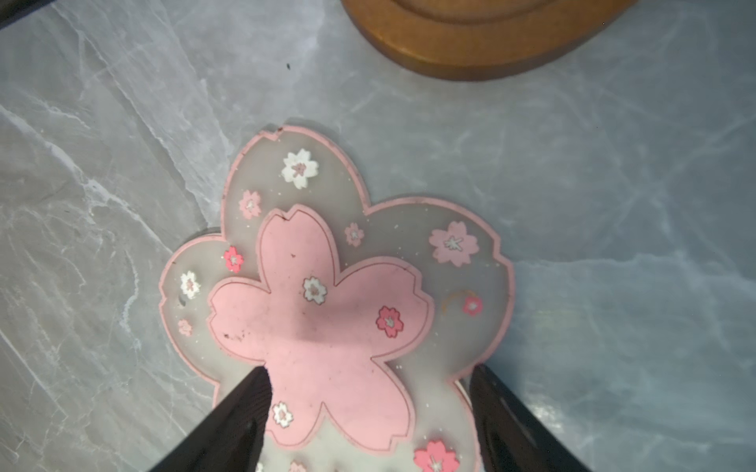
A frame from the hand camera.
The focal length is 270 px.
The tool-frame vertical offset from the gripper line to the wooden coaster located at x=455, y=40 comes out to 9.9 centimetres up.
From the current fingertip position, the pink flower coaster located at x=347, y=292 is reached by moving 0.7 centimetres to the left, 2.0 centimetres up and 2.1 centimetres forward.
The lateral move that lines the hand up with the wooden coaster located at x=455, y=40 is 2.7 centimetres to the right.
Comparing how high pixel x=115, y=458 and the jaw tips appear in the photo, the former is lower.
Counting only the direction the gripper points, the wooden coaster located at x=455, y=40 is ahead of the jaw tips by 3.2 centimetres.
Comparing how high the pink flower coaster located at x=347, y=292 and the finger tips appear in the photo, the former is higher.
